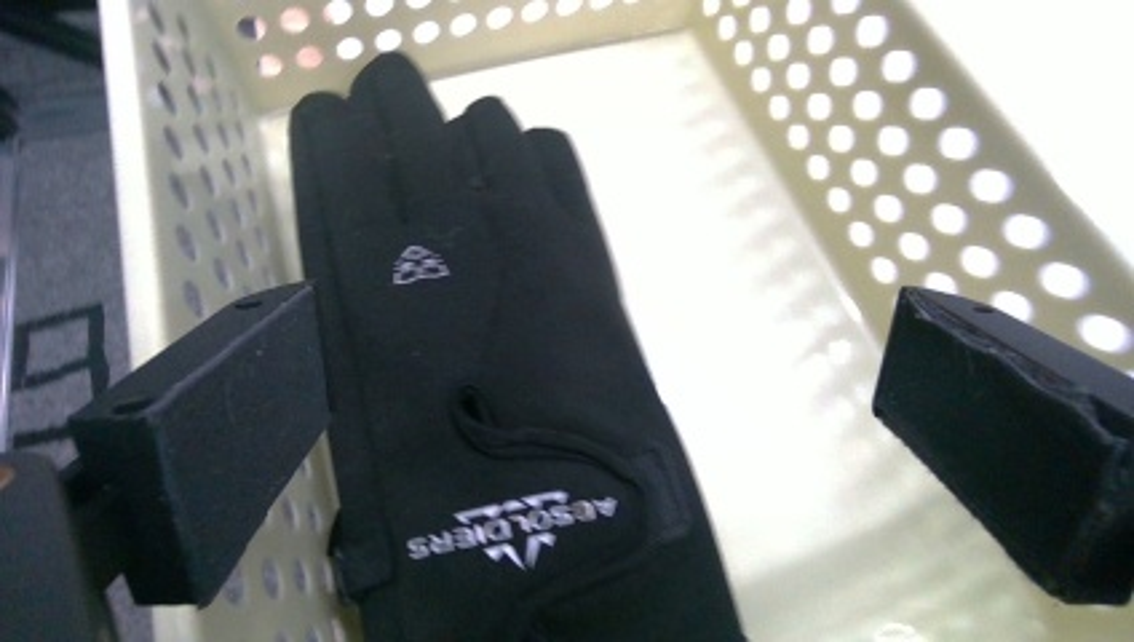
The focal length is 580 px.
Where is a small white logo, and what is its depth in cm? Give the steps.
Position in the image: (536, 514)
Edge pixels: (414, 558), (612, 512)
Size in the image = √((612 - 414)² + (558 - 512)²) = 203 px
Real size ≈ 4.9 cm
Depth = focal length · real size / size in the image = 580 · 4.9 / 203 = 14.0 cm
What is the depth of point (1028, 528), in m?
0.064
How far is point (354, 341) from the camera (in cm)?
15.9
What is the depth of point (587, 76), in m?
0.243
